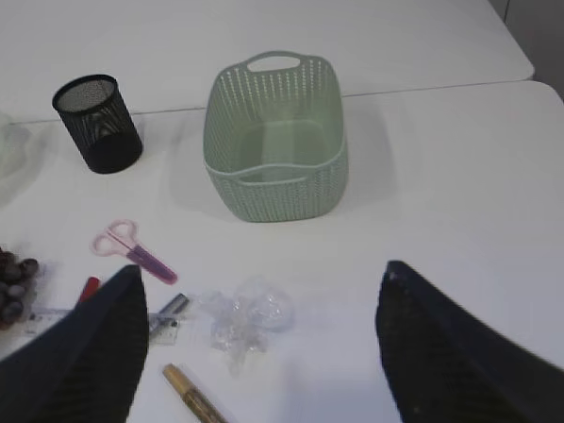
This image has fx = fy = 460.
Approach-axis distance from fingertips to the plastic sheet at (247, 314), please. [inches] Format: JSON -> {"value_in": 10.1}
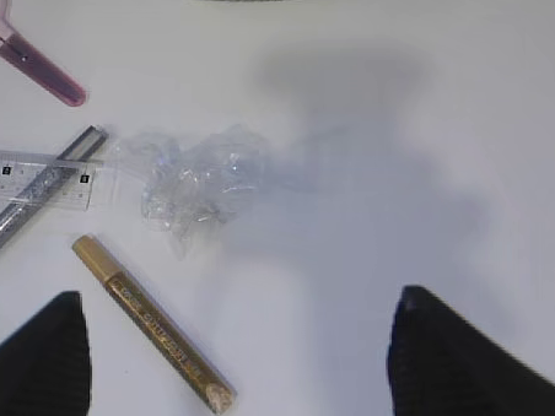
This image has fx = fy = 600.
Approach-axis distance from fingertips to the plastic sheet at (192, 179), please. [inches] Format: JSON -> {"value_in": 9.4}
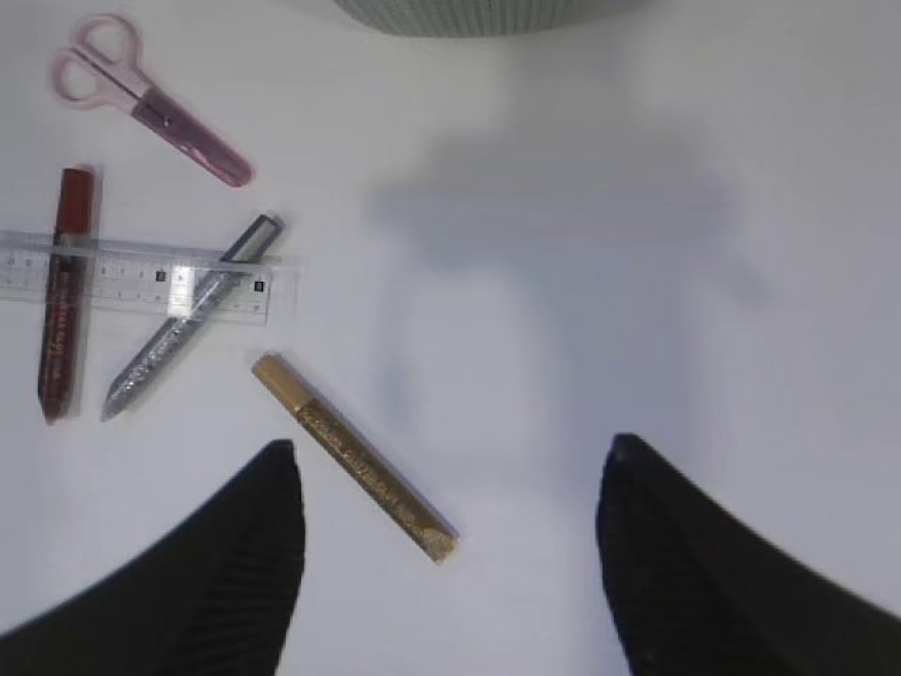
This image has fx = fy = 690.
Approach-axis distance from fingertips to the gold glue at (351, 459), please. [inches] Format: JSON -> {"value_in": 6.8}
